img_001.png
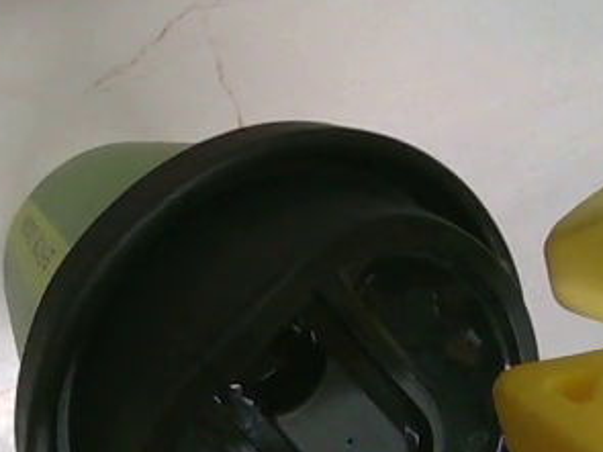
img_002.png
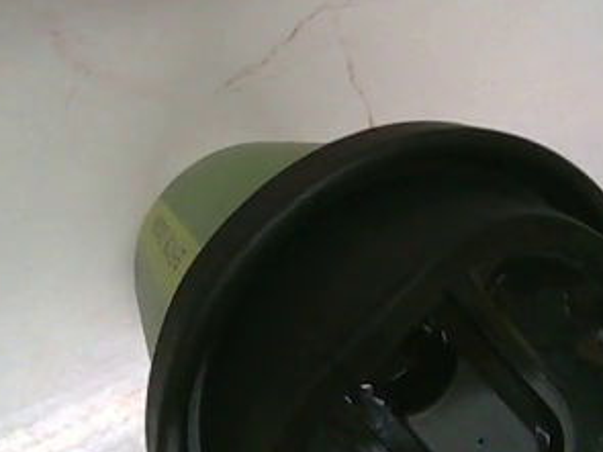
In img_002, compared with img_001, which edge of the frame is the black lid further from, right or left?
left
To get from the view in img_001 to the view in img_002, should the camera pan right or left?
left
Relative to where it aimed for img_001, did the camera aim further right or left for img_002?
left
